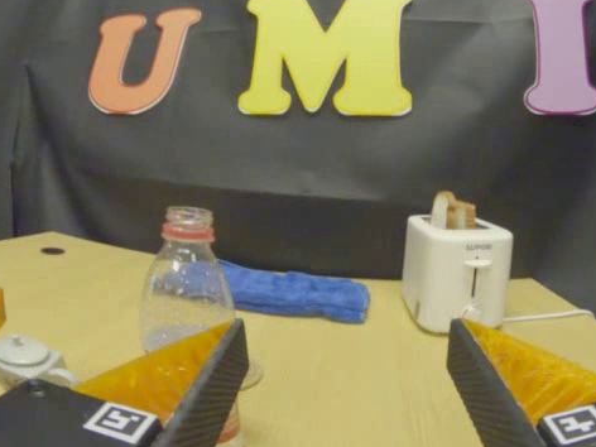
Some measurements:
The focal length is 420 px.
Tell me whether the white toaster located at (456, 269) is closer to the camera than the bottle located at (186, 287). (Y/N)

N

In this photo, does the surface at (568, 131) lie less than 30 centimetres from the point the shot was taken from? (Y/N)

N

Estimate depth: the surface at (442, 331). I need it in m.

0.527 metres

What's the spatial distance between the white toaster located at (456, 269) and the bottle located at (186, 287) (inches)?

14.9 inches

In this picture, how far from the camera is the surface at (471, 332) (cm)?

13.3 centimetres

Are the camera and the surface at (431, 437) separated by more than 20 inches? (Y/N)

N

